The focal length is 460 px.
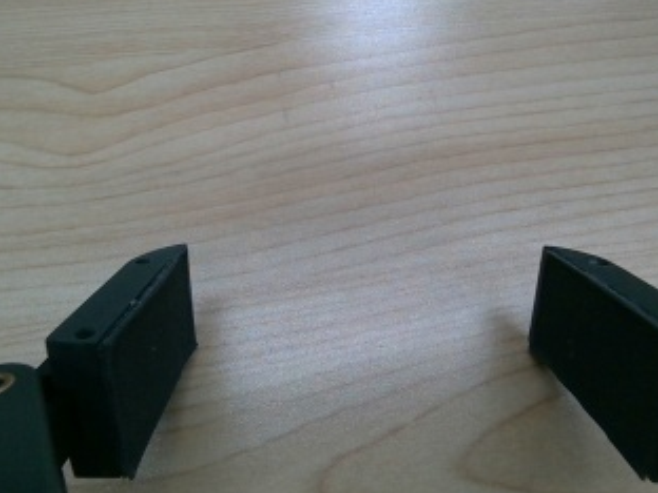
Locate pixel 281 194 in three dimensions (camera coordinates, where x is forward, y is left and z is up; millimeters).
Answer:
(122, 13, 14)

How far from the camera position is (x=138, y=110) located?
0.446 feet

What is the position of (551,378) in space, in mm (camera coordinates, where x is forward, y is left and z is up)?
(100, -48, -29)

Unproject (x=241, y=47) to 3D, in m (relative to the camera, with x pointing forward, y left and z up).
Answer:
(0.150, 0.029, 0.066)

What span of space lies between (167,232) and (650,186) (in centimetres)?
13.0

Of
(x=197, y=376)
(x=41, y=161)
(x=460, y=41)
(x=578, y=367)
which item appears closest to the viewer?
(x=578, y=367)

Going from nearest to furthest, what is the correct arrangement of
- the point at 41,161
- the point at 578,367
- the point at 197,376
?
1. the point at 578,367
2. the point at 197,376
3. the point at 41,161

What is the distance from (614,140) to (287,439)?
12.2cm

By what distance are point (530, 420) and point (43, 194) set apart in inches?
5.17

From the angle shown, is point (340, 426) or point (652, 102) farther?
point (652, 102)

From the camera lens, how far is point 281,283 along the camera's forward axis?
0.109 metres

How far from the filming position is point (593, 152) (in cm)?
13.1

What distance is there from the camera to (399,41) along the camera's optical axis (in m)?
0.153

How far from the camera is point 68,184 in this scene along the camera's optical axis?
12.2 cm

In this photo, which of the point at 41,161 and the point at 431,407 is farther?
the point at 41,161

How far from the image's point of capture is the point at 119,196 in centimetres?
12.1

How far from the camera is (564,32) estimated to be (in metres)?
0.157

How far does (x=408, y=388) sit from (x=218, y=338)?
0.142 feet

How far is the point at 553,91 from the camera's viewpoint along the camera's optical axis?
143 mm

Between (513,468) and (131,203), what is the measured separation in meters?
0.109

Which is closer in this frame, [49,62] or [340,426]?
[340,426]

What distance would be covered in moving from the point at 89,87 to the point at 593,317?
0.148 metres

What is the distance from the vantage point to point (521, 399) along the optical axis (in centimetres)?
9.7
